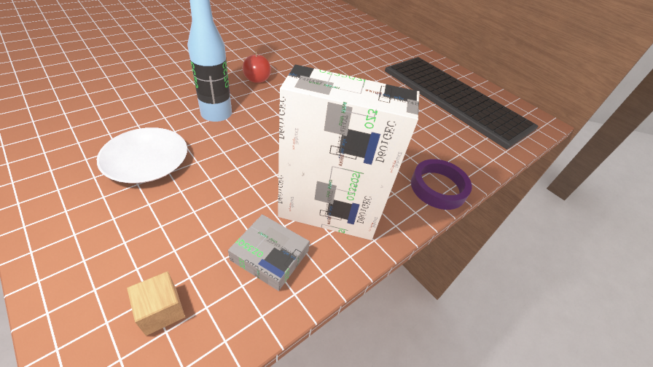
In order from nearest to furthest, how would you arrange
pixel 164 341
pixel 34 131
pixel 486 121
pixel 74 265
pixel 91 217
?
pixel 164 341, pixel 74 265, pixel 91 217, pixel 34 131, pixel 486 121

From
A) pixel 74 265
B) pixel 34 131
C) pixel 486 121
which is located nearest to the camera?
pixel 74 265

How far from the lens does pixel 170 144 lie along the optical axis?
572 mm

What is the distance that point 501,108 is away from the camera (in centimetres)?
76.9

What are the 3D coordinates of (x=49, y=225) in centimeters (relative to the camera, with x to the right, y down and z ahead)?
(-37.7, 5.7, 45.2)

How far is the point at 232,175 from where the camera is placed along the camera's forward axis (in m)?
0.55

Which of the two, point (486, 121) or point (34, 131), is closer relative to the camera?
point (34, 131)

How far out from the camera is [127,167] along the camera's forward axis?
53.4 centimetres

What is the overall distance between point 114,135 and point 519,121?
81.7 centimetres

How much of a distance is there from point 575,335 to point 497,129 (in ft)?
4.09

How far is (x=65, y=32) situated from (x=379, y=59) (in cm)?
78.7

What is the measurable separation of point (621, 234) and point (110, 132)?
240.8 centimetres

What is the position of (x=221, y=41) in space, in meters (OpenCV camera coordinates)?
(-0.176, -0.237, 0.557)

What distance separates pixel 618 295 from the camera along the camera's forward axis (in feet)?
5.16

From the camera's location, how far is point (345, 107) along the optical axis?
345mm

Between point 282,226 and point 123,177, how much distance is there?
0.27m

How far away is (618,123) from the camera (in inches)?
64.19

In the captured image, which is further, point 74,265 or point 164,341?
point 74,265

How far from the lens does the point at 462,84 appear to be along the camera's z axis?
2.733ft

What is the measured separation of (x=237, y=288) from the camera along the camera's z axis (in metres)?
0.42

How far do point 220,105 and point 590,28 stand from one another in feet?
2.52

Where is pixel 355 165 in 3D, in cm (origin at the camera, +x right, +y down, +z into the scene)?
(3.4, -2.1, 39.8)
